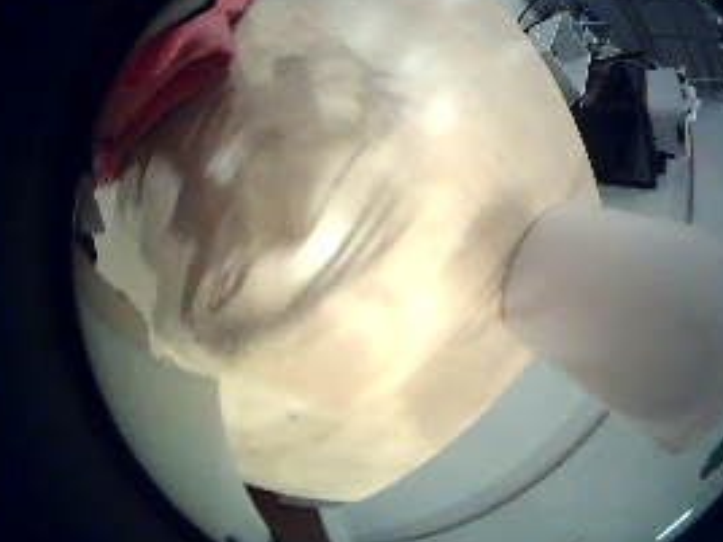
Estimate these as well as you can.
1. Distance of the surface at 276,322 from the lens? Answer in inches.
5.4 in, roughly.
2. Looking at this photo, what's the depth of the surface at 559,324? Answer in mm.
Maybe 93 mm.
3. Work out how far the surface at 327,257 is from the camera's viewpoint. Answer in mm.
125 mm, roughly.
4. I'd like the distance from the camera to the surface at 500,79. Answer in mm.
About 84 mm from the camera.
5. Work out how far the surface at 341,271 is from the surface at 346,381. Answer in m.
roughly 0.097 m
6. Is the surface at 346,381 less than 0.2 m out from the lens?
yes
